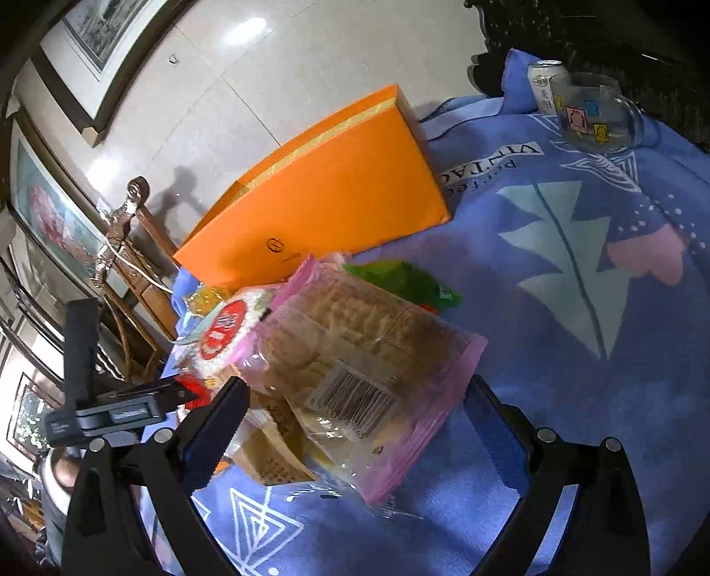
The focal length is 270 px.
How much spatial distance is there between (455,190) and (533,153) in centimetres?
10.1

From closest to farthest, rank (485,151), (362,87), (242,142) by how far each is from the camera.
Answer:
(485,151)
(362,87)
(242,142)

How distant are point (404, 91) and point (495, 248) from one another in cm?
38.6

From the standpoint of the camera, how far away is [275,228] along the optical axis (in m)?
0.257

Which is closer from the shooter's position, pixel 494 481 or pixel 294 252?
pixel 494 481

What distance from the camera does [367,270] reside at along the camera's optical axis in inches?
7.18

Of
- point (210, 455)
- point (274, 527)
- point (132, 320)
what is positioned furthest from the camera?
point (132, 320)

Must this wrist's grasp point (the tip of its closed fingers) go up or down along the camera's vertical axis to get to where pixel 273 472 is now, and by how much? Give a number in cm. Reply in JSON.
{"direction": "down", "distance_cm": 4.3}

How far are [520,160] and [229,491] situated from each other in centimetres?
40.9

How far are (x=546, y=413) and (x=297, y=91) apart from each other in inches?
22.10

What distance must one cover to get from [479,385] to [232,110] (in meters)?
0.605

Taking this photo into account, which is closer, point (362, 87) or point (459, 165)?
point (459, 165)

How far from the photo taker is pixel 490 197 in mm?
208

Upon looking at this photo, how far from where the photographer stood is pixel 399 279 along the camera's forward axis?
0.568 feet

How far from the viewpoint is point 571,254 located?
13.8cm

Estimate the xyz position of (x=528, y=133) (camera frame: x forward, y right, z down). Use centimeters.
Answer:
(23.3, 20.6, -20.1)

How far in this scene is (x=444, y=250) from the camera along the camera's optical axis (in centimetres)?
20.9

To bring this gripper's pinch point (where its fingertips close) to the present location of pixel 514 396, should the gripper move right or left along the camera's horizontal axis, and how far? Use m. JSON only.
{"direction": "right", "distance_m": 0.078}

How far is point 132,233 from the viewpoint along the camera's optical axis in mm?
674

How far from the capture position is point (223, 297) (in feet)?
0.939

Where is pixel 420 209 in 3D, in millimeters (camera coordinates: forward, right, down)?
(224, 56, -80)

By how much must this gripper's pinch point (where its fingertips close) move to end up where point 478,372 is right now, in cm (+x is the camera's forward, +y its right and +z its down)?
(0.5, 6.5, 0.2)

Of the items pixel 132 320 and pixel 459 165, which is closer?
pixel 459 165

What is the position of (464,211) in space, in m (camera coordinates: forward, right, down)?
(0.223, 0.097, -0.081)

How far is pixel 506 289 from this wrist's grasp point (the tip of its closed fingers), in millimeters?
105

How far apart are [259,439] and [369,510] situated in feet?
0.236

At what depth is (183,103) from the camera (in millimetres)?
382
